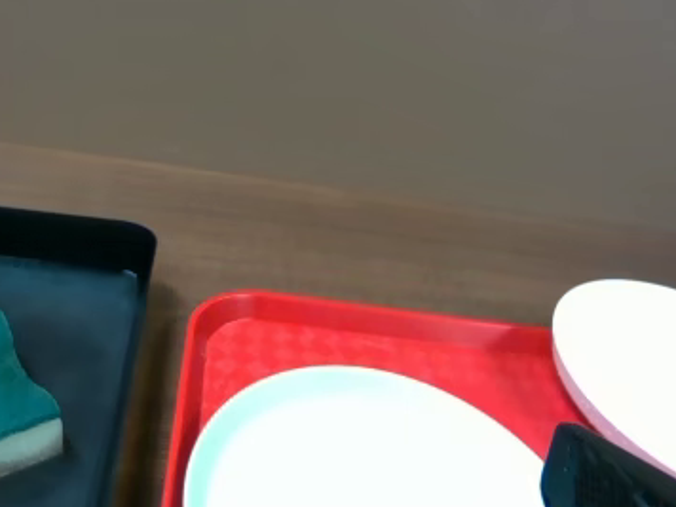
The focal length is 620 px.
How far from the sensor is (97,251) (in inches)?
15.58

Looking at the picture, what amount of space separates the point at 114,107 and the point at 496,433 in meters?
0.433

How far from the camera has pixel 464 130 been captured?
0.628 metres

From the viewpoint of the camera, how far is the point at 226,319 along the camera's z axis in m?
0.393

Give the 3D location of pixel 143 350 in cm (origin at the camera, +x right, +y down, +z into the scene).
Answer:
(-11.6, 5.8, 35.6)

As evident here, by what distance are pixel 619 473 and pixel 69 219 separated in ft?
1.209

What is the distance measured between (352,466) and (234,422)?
6.4 cm

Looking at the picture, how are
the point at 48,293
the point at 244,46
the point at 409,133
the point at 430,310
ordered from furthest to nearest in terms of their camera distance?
the point at 409,133
the point at 244,46
the point at 430,310
the point at 48,293

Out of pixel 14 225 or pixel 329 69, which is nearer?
pixel 14 225

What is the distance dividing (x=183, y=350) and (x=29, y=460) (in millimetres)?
120

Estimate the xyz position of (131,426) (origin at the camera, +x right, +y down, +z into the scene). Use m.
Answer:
(-0.105, 0.089, 0.305)

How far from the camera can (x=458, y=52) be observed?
1.926 ft

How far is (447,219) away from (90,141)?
1.169 ft

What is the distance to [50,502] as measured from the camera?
9.96 inches

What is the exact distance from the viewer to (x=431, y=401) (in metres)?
0.351

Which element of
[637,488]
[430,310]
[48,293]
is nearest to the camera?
[637,488]

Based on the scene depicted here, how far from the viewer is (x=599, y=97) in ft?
2.078

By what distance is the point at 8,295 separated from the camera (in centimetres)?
36.2

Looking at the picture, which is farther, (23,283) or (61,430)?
(23,283)

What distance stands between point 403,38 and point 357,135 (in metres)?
0.098

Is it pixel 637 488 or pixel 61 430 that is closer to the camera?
pixel 637 488

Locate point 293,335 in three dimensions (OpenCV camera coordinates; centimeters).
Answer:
(-3.0, 5.3, 40.1)

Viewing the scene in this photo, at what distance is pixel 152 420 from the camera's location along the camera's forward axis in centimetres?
31.2
